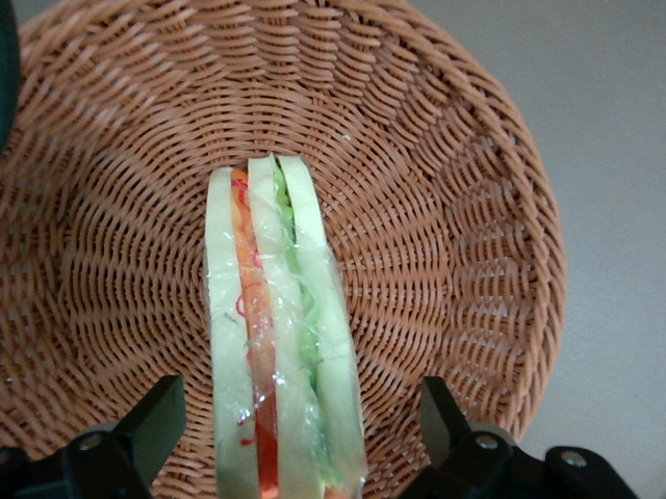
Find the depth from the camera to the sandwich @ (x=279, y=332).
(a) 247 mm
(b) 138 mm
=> (b) 138 mm
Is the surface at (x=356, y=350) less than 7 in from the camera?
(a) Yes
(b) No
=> (b) No
